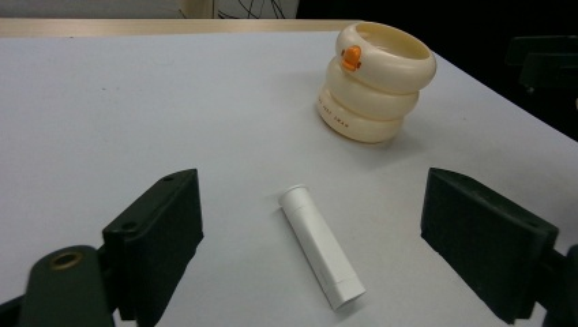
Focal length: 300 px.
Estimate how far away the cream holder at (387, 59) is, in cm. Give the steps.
Real span ≈ 9.5 cm
Edge pixels: (339, 37), (431, 78)
Apparent span = sqrt((431 - 339)^2 + (78 - 37)^2) = 101 px
Distance = focal length * real span / apparent span = 300 * 9.5 / 101 = 28.2 cm
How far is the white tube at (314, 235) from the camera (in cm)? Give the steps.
Real span ≈ 8.8 cm
Edge pixels: (290, 188), (349, 300)
Apparent span = sqrt((349 - 290)^2 + (300 - 188)^2) = 127 px
Distance = focal length * real span / apparent span = 300 * 8.8 / 127 = 20.8 cm
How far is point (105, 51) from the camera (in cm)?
34.1
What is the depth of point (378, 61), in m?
0.261
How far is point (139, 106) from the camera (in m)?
0.288
